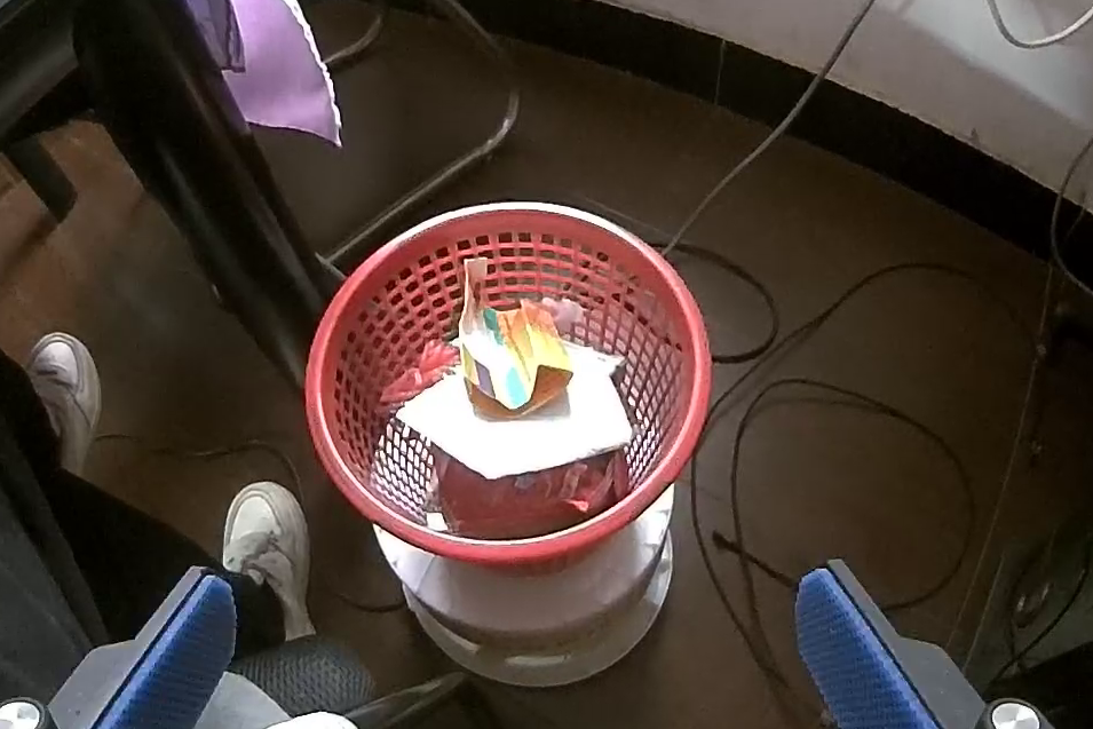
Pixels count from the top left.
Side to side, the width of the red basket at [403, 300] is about 20.9 centimeters.
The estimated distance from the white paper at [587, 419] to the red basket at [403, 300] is 13.5 centimeters.
